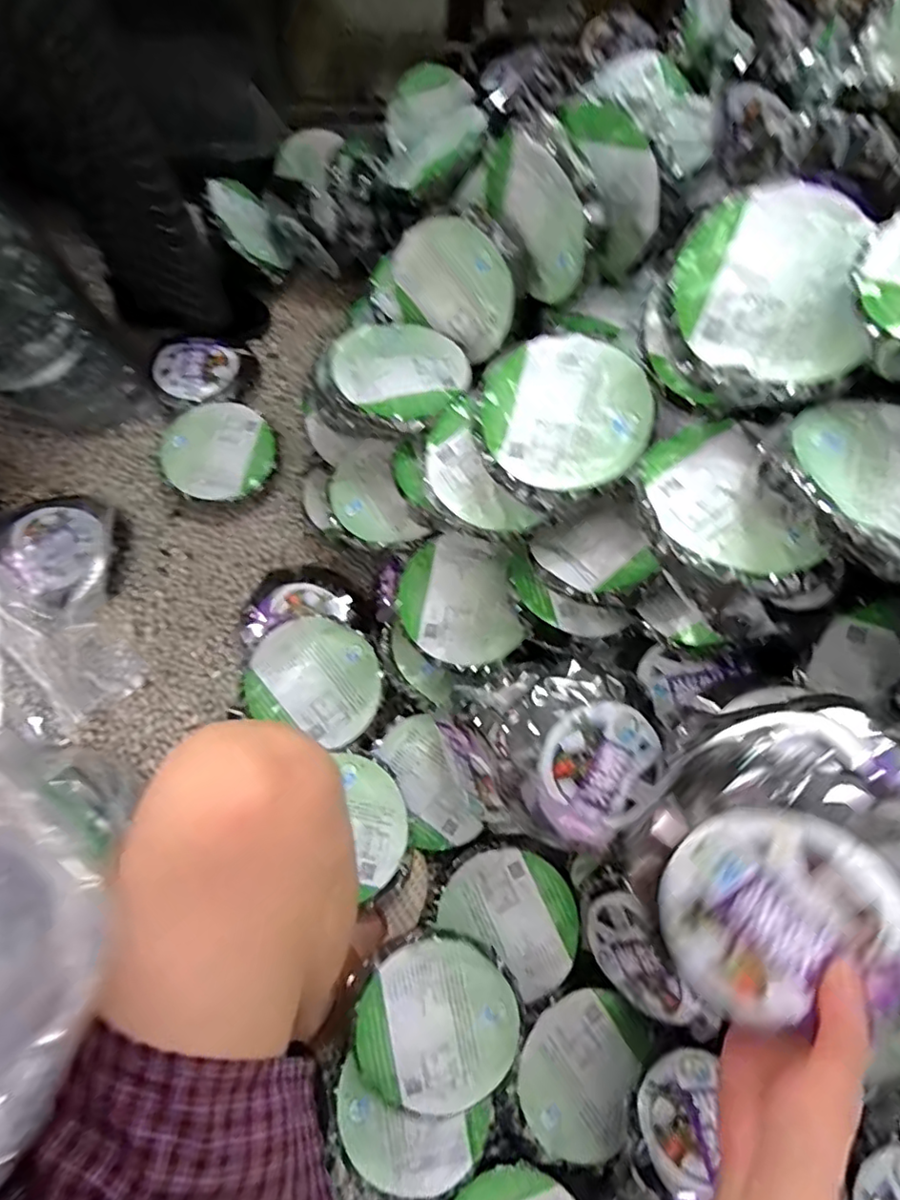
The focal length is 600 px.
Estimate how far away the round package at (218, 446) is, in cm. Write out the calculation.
Edge pixels: (158, 452), (278, 452)
Actual size: about 17.8 cm
Apparent size = 278 - 158 = 120 px
Depth = focal length * actual size / apparent size = 600 * 17.8 / 120 = 89.0 cm
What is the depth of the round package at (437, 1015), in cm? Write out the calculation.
Edge pixels: (437, 935), (437, 1117)
Actual size: about 17.7 cm
Apparent size = 1117 - 935 = 182 px
Depth = focal length * actual size / apparent size = 600 * 17.7 / 182 = 58.4 cm
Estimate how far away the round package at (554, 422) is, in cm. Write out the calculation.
Edge pixels: (475, 420), (655, 420)
Actual size: about 16.8 cm
Apparent size = 655 - 475 = 180 px
Depth = focal length * actual size / apparent size = 600 * 16.8 / 180 = 56.0 cm
